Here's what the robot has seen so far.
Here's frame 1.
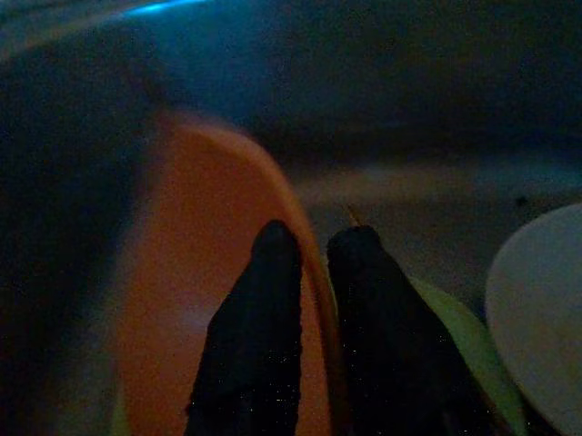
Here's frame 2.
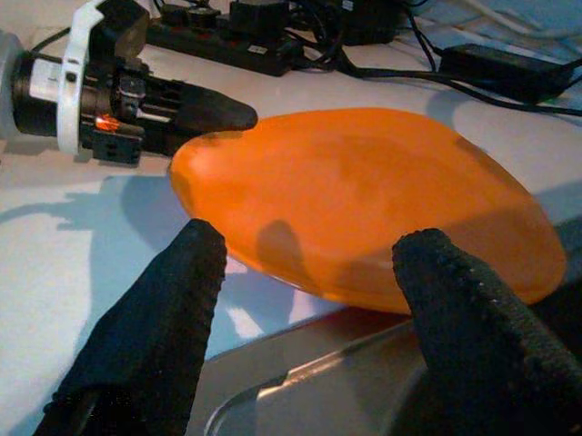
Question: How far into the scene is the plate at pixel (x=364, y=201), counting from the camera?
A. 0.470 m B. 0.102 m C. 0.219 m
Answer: C. 0.219 m

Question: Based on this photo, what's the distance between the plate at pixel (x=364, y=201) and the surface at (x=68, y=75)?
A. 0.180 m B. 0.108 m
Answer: A. 0.180 m

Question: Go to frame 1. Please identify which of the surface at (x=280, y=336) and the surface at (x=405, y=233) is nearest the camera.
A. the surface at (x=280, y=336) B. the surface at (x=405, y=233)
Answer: A. the surface at (x=280, y=336)

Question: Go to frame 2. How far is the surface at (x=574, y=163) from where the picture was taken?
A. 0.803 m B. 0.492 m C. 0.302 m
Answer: C. 0.302 m

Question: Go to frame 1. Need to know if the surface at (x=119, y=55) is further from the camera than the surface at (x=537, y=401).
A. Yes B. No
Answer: A. Yes

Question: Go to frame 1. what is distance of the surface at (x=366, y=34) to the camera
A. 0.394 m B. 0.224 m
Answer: B. 0.224 m

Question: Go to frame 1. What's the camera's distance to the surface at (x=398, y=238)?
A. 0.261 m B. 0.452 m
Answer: A. 0.261 m

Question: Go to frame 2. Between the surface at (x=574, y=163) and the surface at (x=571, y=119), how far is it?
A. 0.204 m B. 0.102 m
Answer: B. 0.102 m

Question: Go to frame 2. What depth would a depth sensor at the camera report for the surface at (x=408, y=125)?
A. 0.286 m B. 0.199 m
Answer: A. 0.286 m

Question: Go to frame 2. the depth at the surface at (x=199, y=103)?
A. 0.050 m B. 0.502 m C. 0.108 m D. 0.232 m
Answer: D. 0.232 m

